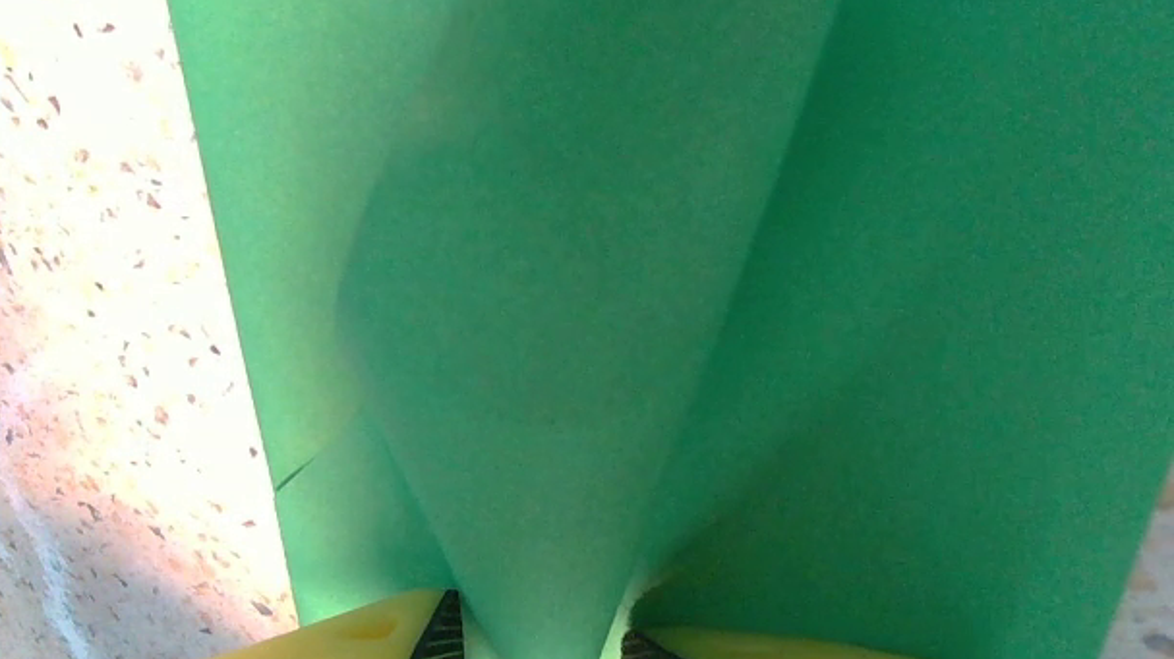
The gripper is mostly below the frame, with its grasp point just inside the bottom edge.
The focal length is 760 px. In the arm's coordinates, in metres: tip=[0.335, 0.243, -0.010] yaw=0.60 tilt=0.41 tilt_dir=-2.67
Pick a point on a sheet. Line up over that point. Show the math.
Sheet: pixel (962, 261)
Going straight down, the gripper lands at: (569, 628)
Gap right in the image ≈ 0.034 m
Gap up in the image ≈ 0.052 m
Image right, in the arm's axes = (cos(yaw), sin(yaw)) = (cos(0.60), sin(0.60)) = (0.825, 0.565)
Image up, in the arm's axes = (-sin(yaw), cos(yaw)) = (-0.565, 0.825)
Move = gap right × image right + gap up × image up = 0.034 × (0.825, 0.565) + 0.052 × (-0.565, 0.825) = (-0.001, 0.062) m
Goal = tip + move = (0.335, 0.243) + (-0.001, 0.062) = (0.334, 0.305) m
Distance to move = √((-0.001)² + 0.062²) = 0.062 m
Lined up before the move (within 0.02 m)? 0.062 ≥ 0.02, so no
